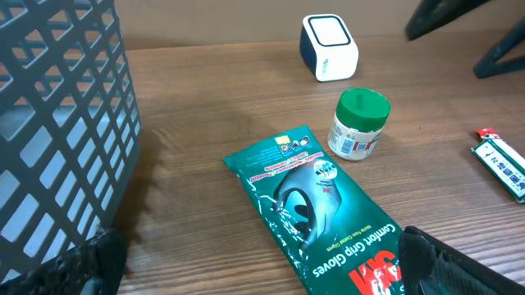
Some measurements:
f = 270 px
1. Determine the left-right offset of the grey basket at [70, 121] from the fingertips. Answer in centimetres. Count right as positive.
-14.1
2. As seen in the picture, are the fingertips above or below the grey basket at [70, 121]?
below
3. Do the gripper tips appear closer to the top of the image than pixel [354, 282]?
yes
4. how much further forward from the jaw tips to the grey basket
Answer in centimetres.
11.1
